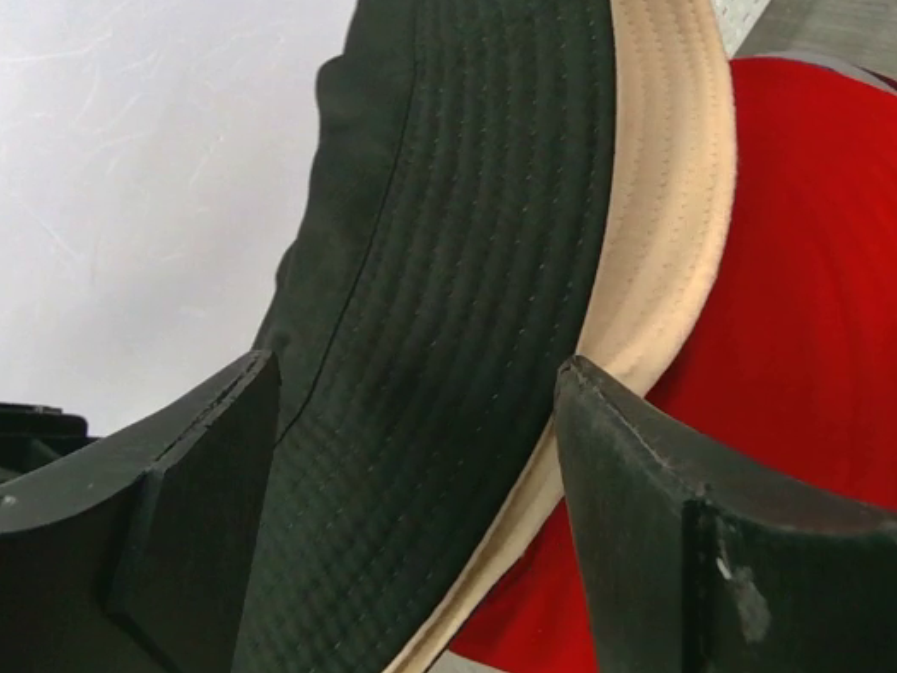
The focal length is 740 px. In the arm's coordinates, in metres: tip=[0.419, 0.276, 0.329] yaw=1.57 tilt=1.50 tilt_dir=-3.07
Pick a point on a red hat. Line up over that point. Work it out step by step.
Red hat: at (885, 364)
Going straight down, the gripper lands at: (471, 395)
Offset right in the picture ~ 0.061 m
Offset up in the picture ~ 0.016 m
Picture right, in the arm's axes = (cos(yaw), sin(yaw)) = (cos(1.57), sin(1.57)) = (0.001, 1.000)
Picture up, in the arm's axes = (-sin(yaw), cos(yaw)) = (-1.000, 0.001)
Move = offset right * picture right + offset up * picture up = 0.061 * (0.001, 1.000) + 0.016 * (-1.000, 0.001) = (-0.016, 0.061) m
Goal = tip + move = (0.419, 0.276) + (-0.016, 0.061) = (0.403, 0.337) m
Distance to move = sqrt((-0.016)**2 + 0.061**2) = 0.063 m
Lined up already (within 0.02 m)? 0.063 >= 0.02, so no
